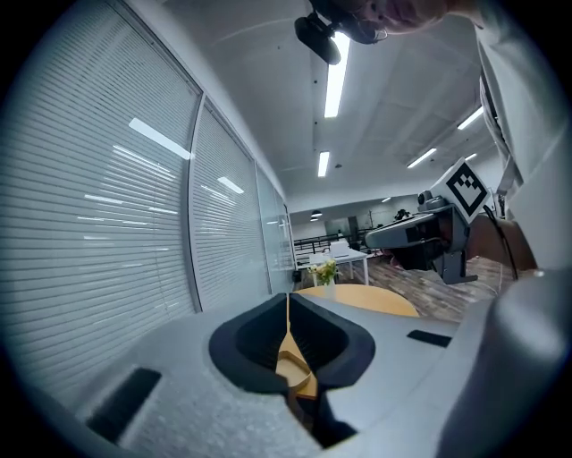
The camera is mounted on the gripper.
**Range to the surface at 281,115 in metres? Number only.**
2.18

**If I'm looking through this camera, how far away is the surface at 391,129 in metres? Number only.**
2.57

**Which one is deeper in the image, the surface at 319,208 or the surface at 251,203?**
surface at 319,208

